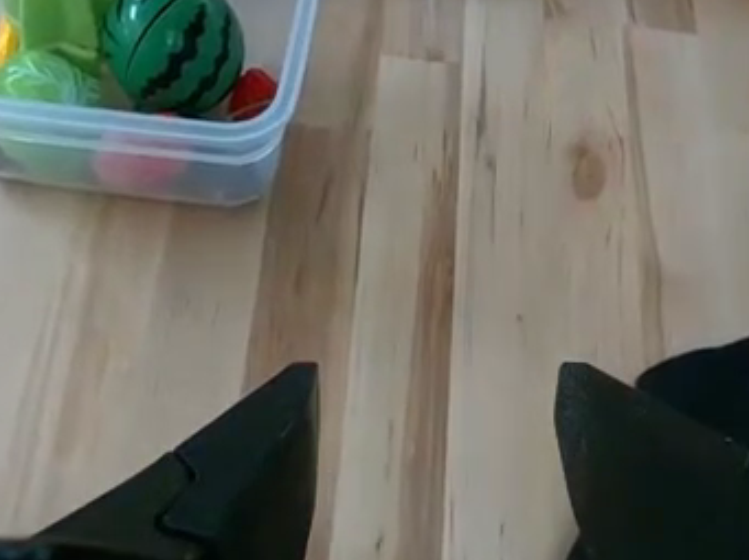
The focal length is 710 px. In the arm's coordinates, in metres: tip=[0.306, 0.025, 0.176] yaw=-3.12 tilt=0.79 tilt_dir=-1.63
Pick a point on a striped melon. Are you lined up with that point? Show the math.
Striped melon: pixel (172, 38)
Where the gripper would land if lowered straight down: (375, 527)
Error right in the picture: about -0.090 m
Error up in the picture: about 0.184 m
Picture right, in the arm's axes = (cos(yaw), sin(yaw)) = (cos(-3.12), sin(-3.12)) = (-1.000, -0.022)
Picture up, in the arm's axes = (-sin(yaw), cos(yaw)) = (0.022, -1.000)
Move = error right * picture right + error up * picture up = -0.090 * (-1.000, -0.022) + 0.184 * (0.022, -1.000) = (0.094, -0.182) m
Target = tip + move = (0.306, 0.025) + (0.094, -0.182) = (0.400, -0.157) m
Length of the move = sqrt(0.094^2 + (-0.182)^2) = 0.205 m
Lined up (within 0.02 m)? 0.205 >= 0.02, so no
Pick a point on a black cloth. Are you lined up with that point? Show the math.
Black cloth: pixel (712, 392)
Where the gripper would land if lowered straight down: (375, 527)
Error right in the picture: about 0.146 m
Error up in the picture: about 0.057 m
Picture right, in the arm's axes = (cos(yaw), sin(yaw)) = (cos(-3.12), sin(-3.12)) = (-1.000, -0.022)
Picture up, in the arm's axes = (-sin(yaw), cos(yaw)) = (0.022, -1.000)
Move = error right * picture right + error up * picture up = 0.146 * (-1.000, -0.022) + 0.057 * (0.022, -1.000) = (-0.145, -0.060) m
Target = tip + move = (0.306, 0.025) + (-0.145, -0.060) = (0.161, -0.035) m
Length of the move = sqrt((-0.145)^2 + (-0.060)^2) = 0.157 m
Lined up (within 0.02 m)? 0.157 >= 0.02, so no
